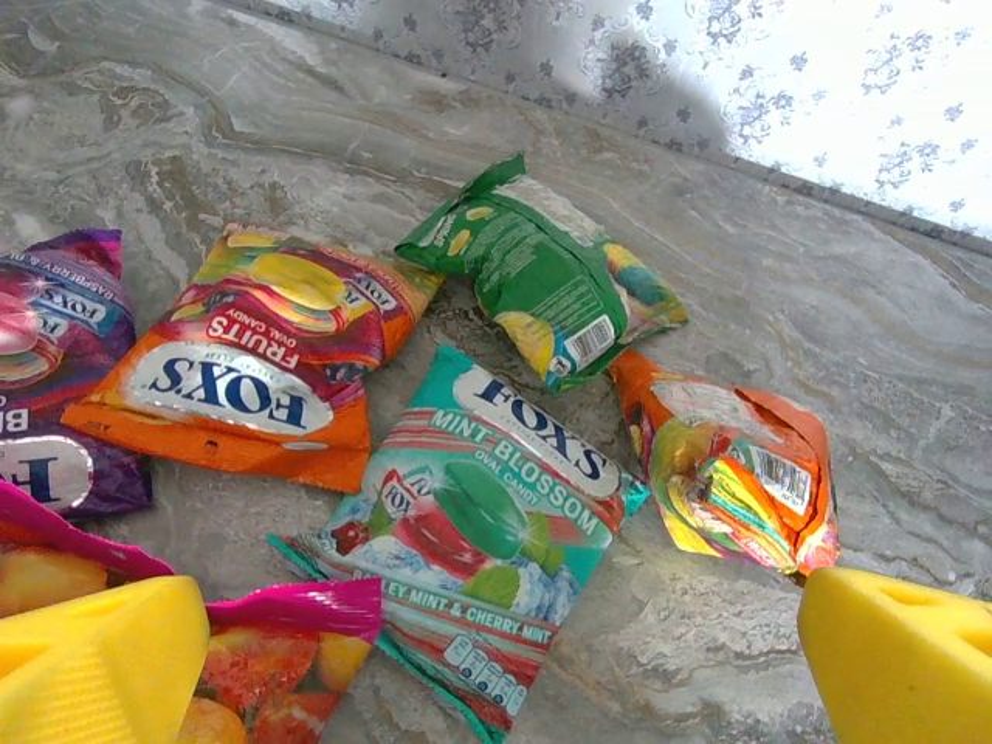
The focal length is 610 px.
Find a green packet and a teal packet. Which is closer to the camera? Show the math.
Green packet: pixel (543, 279), depth ≈ 32.6 cm
Teal packet: pixel (473, 529), depth ≈ 26.0 cm
Compare the depths: 26.0 < 32.6
Closer to the camera: teal packet
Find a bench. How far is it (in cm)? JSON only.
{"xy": [930, 357], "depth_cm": 41.3}
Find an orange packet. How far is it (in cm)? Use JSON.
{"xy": [256, 365], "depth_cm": 28.7}
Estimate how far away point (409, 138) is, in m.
0.44
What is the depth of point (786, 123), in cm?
46.4
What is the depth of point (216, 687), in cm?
20.6
